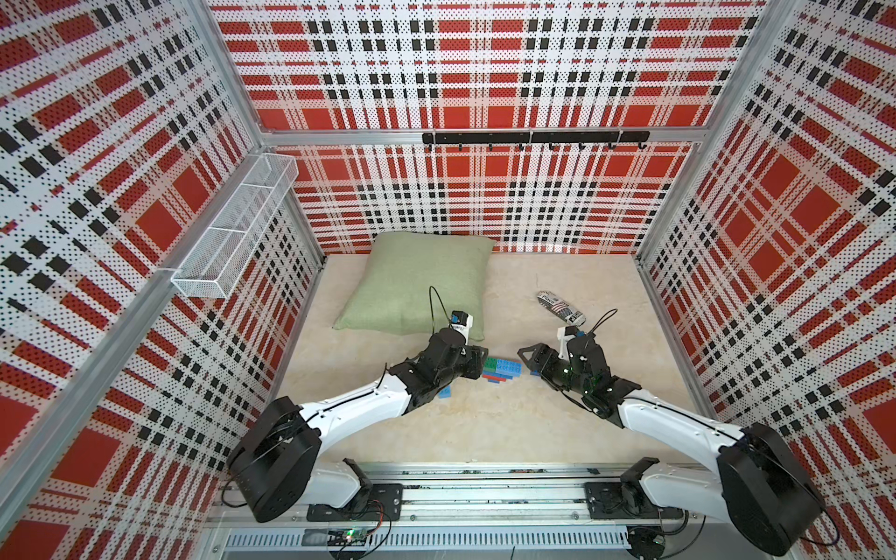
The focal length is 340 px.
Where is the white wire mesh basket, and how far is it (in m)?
(213, 269), 0.696 m
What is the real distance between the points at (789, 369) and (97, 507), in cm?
126.1
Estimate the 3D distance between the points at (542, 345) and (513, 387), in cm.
20.2
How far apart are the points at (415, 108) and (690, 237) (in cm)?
87.1
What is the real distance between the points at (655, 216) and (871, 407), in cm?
72.6
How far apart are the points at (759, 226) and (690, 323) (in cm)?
34.8
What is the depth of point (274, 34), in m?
0.754
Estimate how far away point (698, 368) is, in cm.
99.4
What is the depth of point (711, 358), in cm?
94.1
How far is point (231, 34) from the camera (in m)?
0.755
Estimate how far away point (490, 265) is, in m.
1.171
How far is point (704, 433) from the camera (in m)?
0.482
